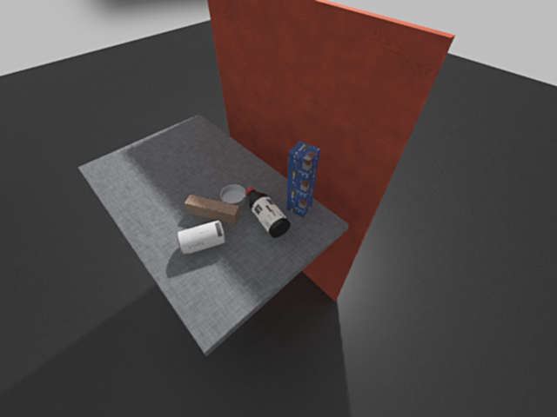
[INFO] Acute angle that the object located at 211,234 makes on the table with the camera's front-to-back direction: 70°
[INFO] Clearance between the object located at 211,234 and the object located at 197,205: 3 centimetres
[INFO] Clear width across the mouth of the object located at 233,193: 8 centimetres
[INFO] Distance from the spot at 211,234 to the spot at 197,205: 13 centimetres
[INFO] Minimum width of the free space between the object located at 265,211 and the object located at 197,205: 3 centimetres
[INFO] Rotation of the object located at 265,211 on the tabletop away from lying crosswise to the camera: 57°
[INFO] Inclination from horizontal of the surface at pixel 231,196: 0°
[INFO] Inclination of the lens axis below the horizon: 51°
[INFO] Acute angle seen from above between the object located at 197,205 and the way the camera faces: 73°
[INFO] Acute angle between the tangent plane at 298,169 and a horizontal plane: 90°
